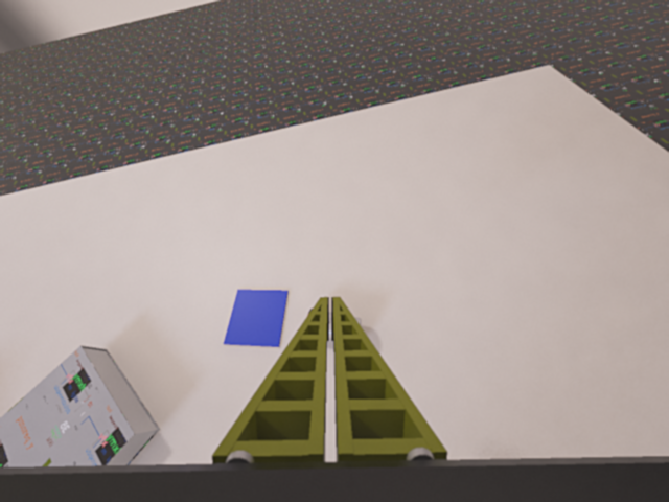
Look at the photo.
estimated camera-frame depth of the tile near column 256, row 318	319 mm
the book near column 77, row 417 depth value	257 mm
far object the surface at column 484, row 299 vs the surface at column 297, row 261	the surface at column 297, row 261
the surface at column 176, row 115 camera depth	1851 mm
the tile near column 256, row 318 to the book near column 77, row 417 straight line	199 mm
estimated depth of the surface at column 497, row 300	297 mm
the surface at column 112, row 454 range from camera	237 mm
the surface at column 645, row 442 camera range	222 mm
